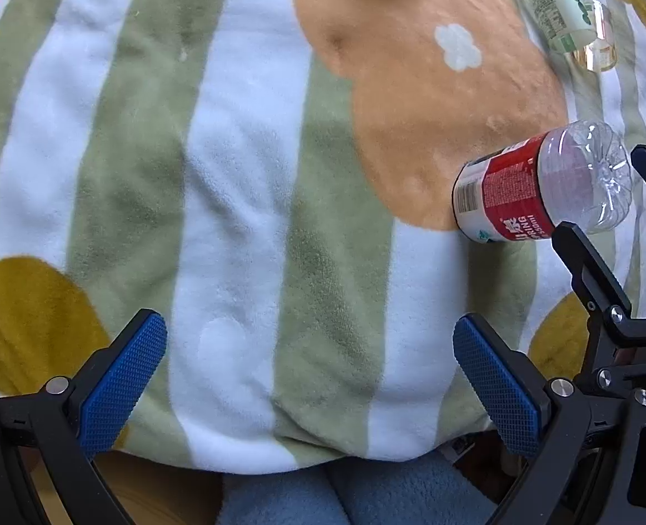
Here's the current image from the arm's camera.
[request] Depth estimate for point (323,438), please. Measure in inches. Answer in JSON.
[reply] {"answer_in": 8.9}
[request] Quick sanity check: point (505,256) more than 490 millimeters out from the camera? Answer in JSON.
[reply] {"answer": false}
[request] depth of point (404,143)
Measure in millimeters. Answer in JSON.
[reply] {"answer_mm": 215}
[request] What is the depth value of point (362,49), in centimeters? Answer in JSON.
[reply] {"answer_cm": 20.2}
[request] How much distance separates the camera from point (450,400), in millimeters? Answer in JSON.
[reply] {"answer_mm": 252}
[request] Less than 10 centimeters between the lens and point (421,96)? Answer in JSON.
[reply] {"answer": false}
